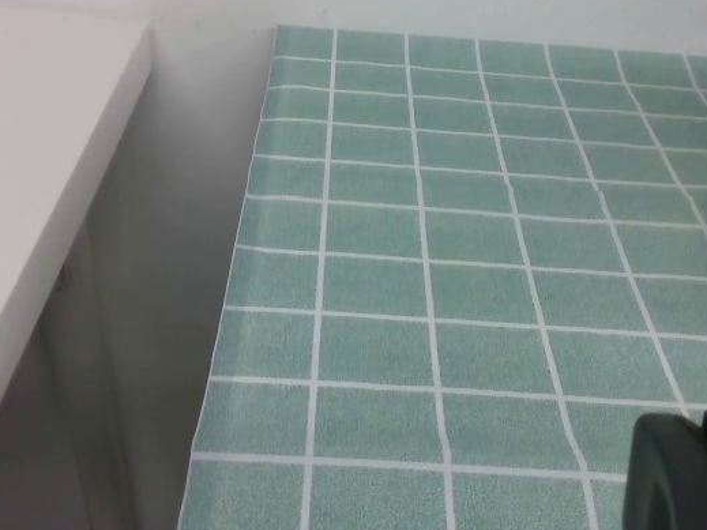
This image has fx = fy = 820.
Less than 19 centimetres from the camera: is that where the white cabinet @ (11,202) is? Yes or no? no
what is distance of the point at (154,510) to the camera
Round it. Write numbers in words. ninety-seven centimetres
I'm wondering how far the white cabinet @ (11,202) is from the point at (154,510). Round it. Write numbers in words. sixty-four centimetres
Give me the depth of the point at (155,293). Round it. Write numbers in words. seventy-five centimetres
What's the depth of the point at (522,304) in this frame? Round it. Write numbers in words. thirty-eight centimetres
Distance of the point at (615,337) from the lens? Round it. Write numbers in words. thirty-seven centimetres
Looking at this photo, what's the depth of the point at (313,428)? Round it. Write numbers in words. thirty-two centimetres
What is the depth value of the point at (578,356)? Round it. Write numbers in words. thirty-six centimetres
